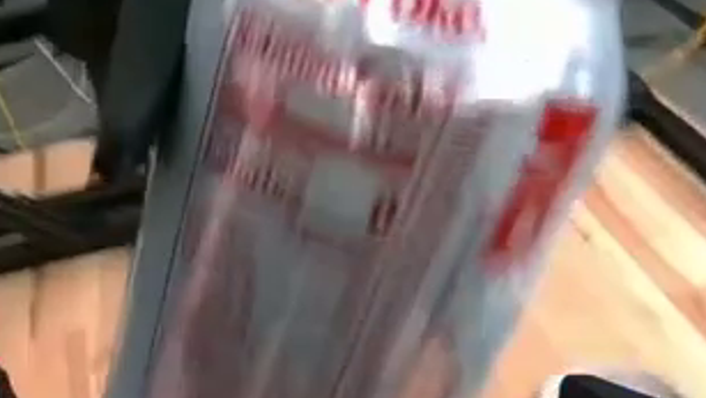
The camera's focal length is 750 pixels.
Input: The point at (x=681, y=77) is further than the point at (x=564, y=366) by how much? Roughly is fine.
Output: 1.93 metres.
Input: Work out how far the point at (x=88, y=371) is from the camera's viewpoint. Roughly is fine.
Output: 0.50 metres.
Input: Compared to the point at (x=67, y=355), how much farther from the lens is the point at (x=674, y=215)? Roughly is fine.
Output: 0.10 metres.
